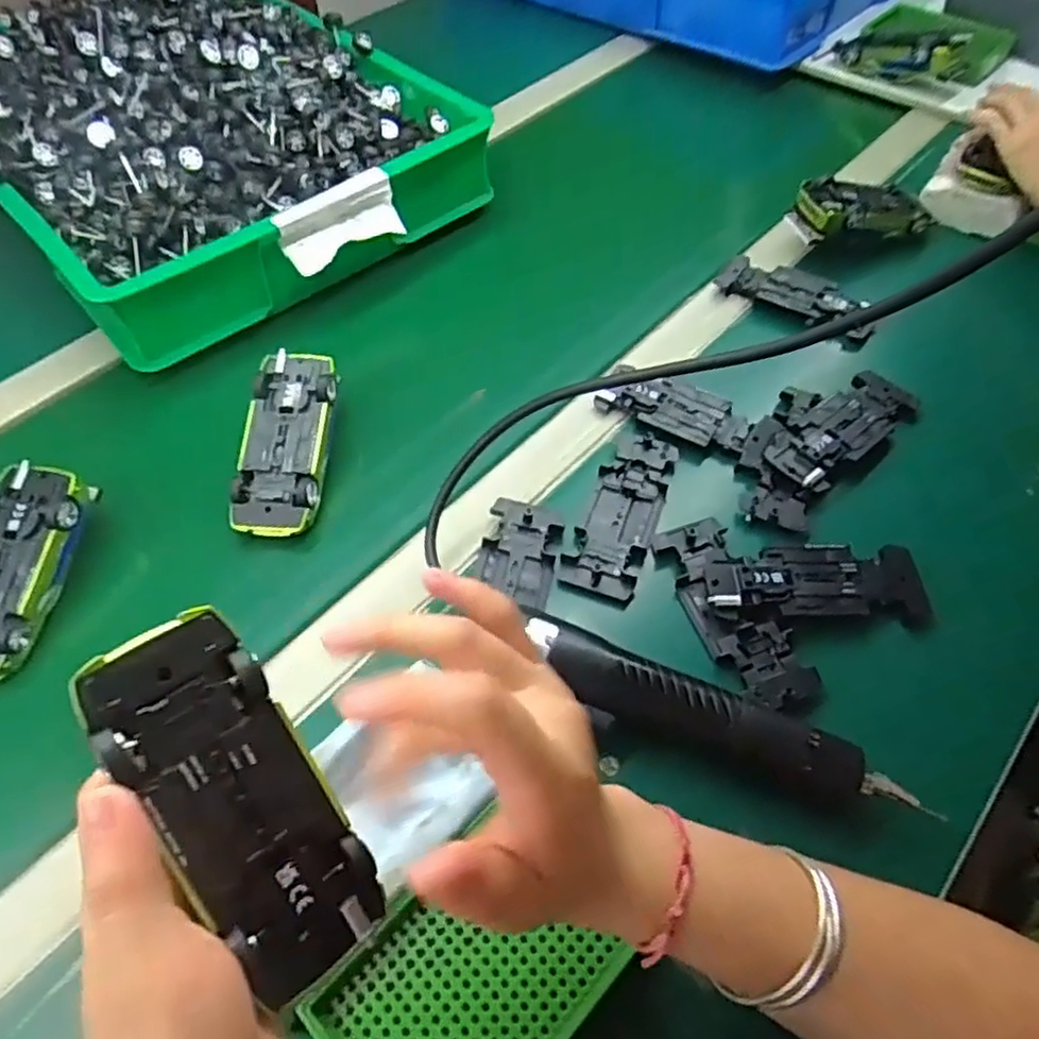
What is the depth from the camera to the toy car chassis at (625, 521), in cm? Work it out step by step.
Opposite edges: (645, 434), (590, 594)
Real size parallel to the image plane: about 11.1 cm
Size in the image = sqrt((645 - 590)^2 + (594 - 434)^2) = 169 px
Focal length: about 740 px
Depth = focal length * real size / size in the image = 740 * 11.1 / 169 = 48.6 cm
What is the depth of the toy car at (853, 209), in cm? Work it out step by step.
Opposite edges: (791, 211), (924, 207)
Real size parallel to the image plane: about 11.5 cm
Size in the image = sqrt((924 - 791)^2 + (211 - 207)^2) = 133 px
Depth = focal length * real size / size in the image = 740 * 11.5 / 133 = 64.0 cm
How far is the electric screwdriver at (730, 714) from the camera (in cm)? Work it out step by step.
Opposite edges: (538, 650), (940, 818)
Real size parallel to the image plane: about 22.2 cm
Size in the image = sqrt((940 - 538)^2 + (818 - 650)^2) = 436 px
Depth = focal length * real size / size in the image = 740 * 22.2 / 436 = 37.7 cm
